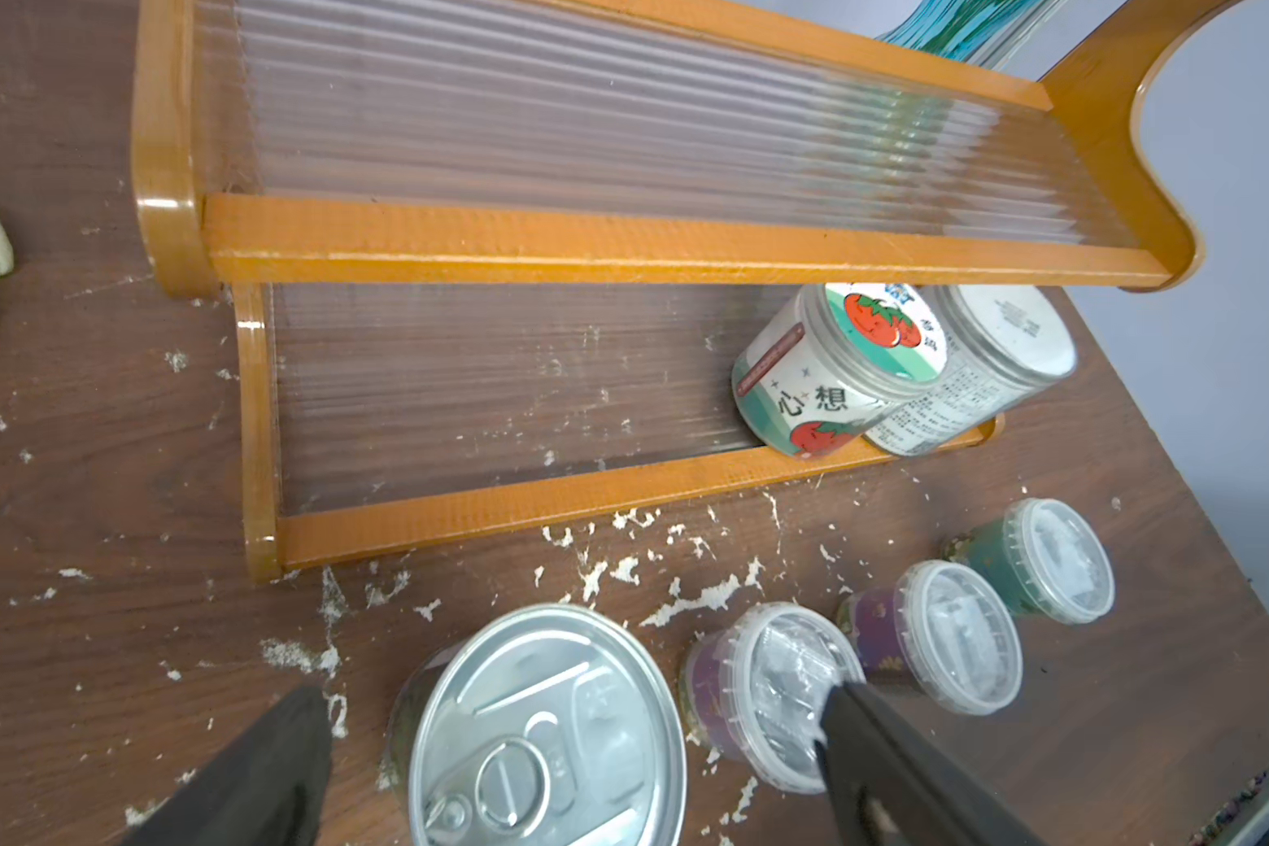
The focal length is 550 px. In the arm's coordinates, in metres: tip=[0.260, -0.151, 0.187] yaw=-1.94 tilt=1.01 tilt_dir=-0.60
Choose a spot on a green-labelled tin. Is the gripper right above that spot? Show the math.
Green-labelled tin: at (545, 755)
Going straight down, the gripper lands at: (494, 715)
Gap right in the image ≈ 0.014 m
Gap up in the image ≈ -0.009 m
Image right, in the arm's axes = (cos(yaw), sin(yaw)) = (cos(-1.94), sin(-1.94)) = (-0.361, -0.933)
Image up, in the arm's axes = (-sin(yaw), cos(yaw)) = (0.933, -0.361)
Move = gap right × image right + gap up × image up = 0.014 × (-0.361, -0.933) + (-0.009) × (0.933, -0.361) = (-0.013, -0.010) m
Goal = tip + move = (0.260, -0.151) + (-0.013, -0.010) = (0.247, -0.161) m
Distance to move = √((-0.013)² + (-0.010)²) = 0.016 m
Lined up (within 0.02 m)? 0.016 < 0.02, so yes
